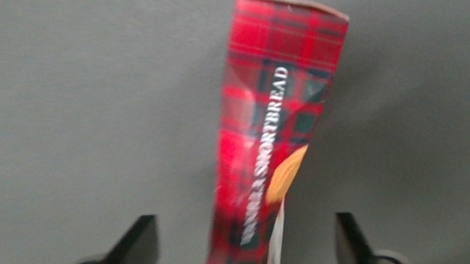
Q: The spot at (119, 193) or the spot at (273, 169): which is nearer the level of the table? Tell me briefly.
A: It's the spot at (119, 193).
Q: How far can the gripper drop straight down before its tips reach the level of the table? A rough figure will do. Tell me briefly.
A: I'd estimate 77 mm.
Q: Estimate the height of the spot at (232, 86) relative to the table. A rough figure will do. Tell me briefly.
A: Its height is 99 mm.
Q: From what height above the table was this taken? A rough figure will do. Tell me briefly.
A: It's 221 mm up.
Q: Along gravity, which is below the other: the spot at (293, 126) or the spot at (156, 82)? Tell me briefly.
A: It's the spot at (156, 82).
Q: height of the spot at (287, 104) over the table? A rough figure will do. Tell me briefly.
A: Its height is 104 mm.
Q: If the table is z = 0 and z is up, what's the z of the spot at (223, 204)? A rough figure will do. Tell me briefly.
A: Its height is 100 mm.
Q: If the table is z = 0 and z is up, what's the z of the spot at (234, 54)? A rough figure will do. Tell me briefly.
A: It's 99 mm up.
